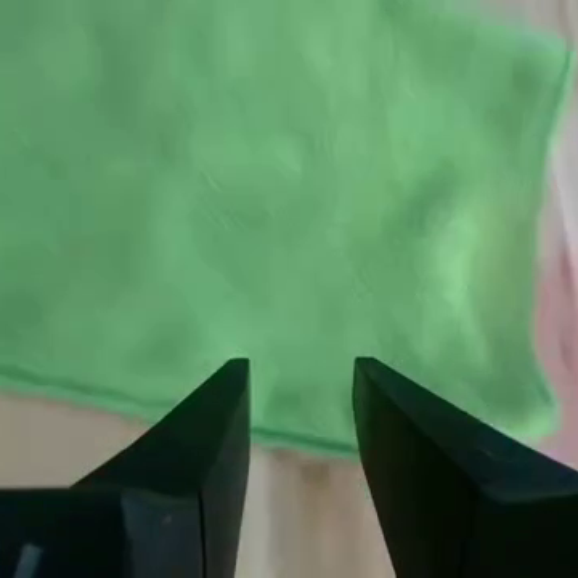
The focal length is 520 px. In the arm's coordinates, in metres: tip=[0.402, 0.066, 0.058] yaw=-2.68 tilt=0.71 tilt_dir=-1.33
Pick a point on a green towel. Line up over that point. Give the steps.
Green towel: at (85, 195)
Where the gripper would land: (250, 410)
Offset right in the image ~ -0.058 m
Offset up in the image ~ 0.069 m
Image right, in the arm's axes = (cos(yaw), sin(yaw)) = (cos(-2.68), sin(-2.68)) = (-0.895, -0.445)
Image up, in the arm's axes = (-sin(yaw), cos(yaw)) = (0.445, -0.895)
Move = offset right * image right + offset up * image up = -0.058 * (-0.895, -0.445) + 0.069 * (0.445, -0.895) = (0.083, -0.036) m
Target = tip + move = (0.402, 0.066) + (0.083, -0.036) = (0.485, 0.030) m
Length of the move = sqrt(0.083**2 + (-0.036)**2) = 0.090 m
Lined up already (within 0.02 m)? 0.090 >= 0.02, so no
